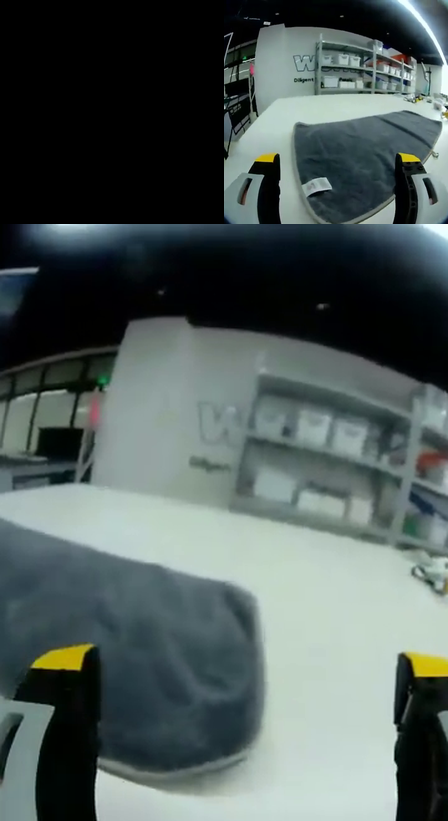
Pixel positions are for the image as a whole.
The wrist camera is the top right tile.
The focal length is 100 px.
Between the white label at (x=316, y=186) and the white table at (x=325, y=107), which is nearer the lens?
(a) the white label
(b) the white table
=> a
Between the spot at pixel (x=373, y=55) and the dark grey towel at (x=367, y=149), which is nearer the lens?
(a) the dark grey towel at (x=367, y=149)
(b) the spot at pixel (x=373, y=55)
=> a
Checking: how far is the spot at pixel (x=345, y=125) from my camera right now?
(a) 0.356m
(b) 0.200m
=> a
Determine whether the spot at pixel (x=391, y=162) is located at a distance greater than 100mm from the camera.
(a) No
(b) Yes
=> b
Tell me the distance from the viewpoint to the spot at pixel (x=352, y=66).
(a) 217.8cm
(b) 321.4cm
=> a
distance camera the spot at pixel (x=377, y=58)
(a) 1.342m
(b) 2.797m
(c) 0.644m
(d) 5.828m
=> b
